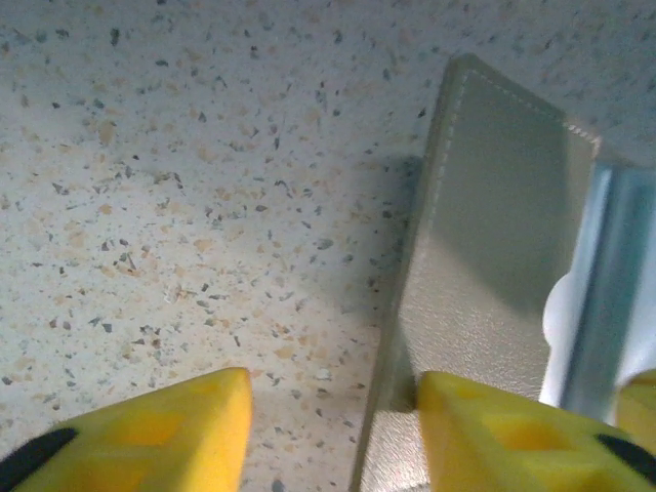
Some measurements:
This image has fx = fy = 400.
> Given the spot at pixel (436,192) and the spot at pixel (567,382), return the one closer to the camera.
the spot at pixel (436,192)
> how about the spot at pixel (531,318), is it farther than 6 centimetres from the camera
yes
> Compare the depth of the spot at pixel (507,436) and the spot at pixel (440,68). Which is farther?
the spot at pixel (440,68)
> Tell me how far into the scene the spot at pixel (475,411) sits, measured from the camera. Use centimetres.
7.0 centimetres
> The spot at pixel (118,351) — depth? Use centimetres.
10.6 centimetres
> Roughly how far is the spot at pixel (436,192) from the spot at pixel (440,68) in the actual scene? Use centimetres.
5.0 centimetres
